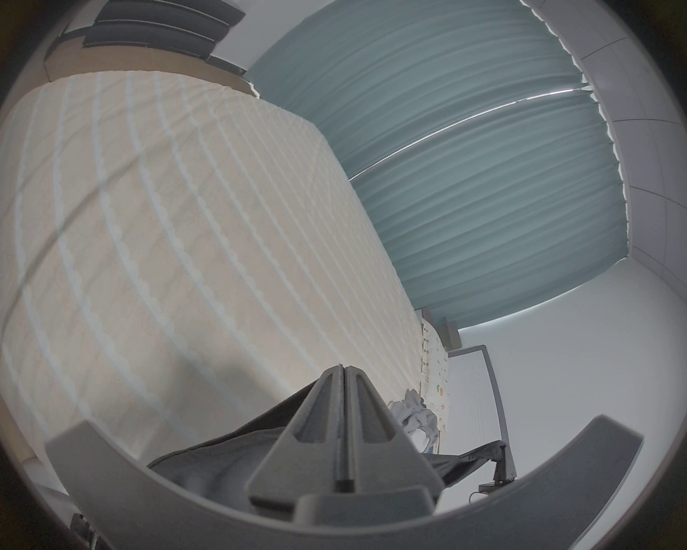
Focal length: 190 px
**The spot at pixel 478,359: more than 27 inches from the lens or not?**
yes

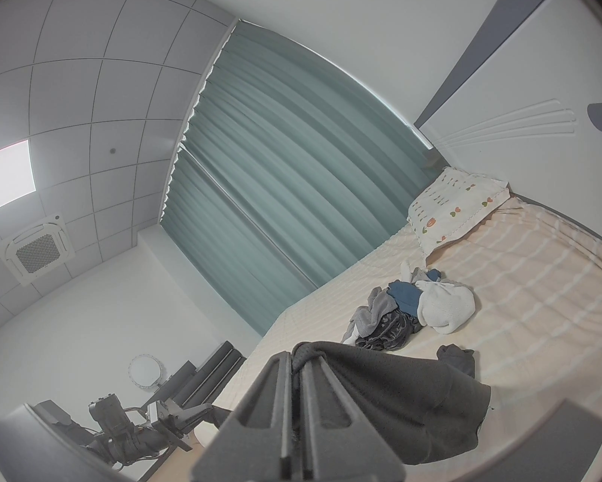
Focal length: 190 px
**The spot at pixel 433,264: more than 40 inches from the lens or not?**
no

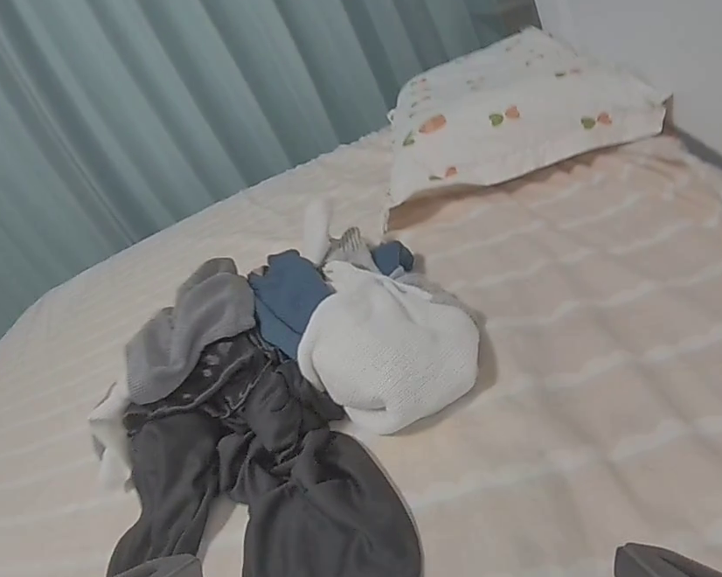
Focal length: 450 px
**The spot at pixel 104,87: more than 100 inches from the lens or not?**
no

